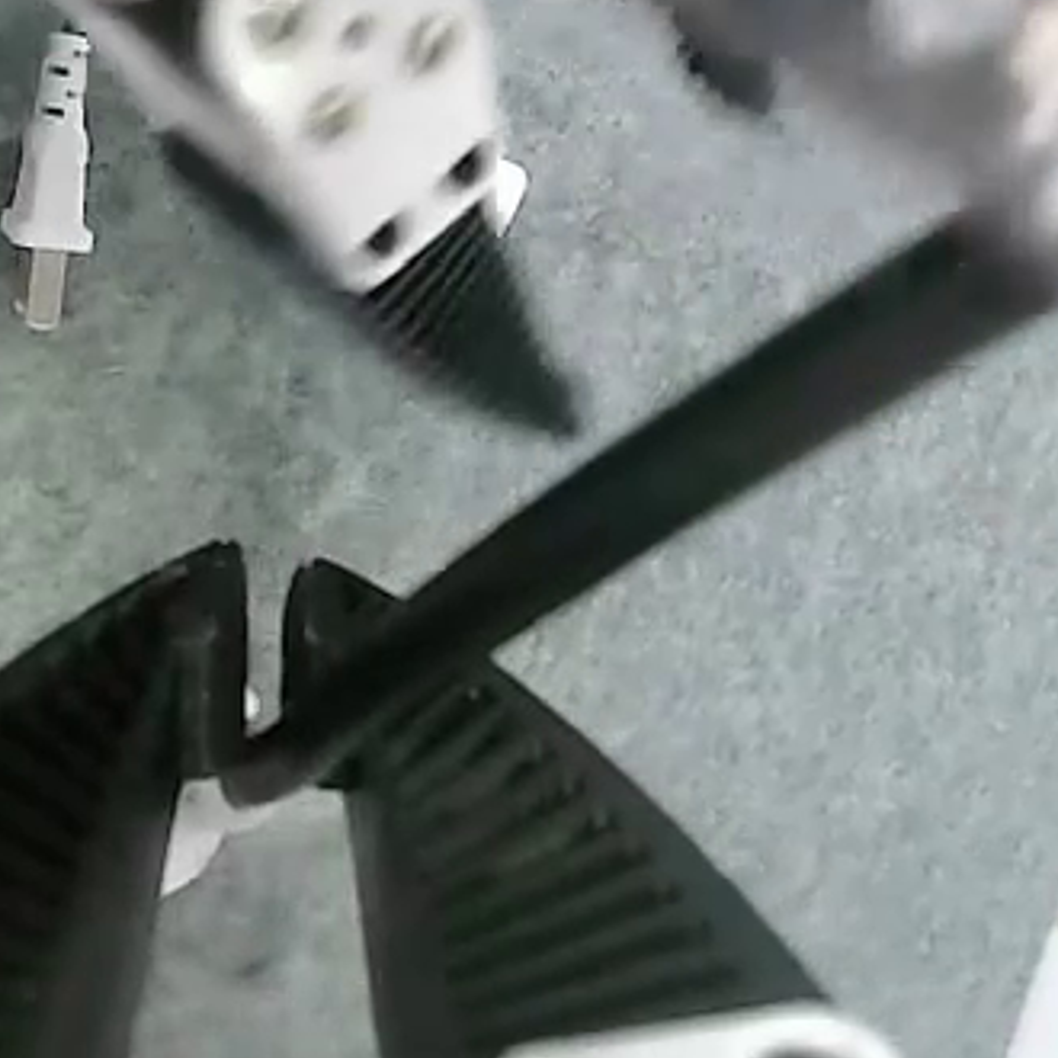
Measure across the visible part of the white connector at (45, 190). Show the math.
Actual size ≈ 4.9 cm
Edge pixels: (43, 62), (48, 328)
Size in pixels = sqrt((48 - 43)^2 + (328 - 62)^2) = 266 px
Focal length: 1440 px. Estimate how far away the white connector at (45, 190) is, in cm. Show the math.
Distance = focal length * actual size / size in pixels = 1440 * 4.9 / 266 = 26.5 cm
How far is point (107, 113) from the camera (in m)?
0.280
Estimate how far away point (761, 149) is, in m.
0.355
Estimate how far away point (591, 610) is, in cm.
35.8
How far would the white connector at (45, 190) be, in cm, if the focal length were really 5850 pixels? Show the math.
Distance = focal length * actual size / size in pixels = 5850 * 4.9 / 266 = 107.8 cm
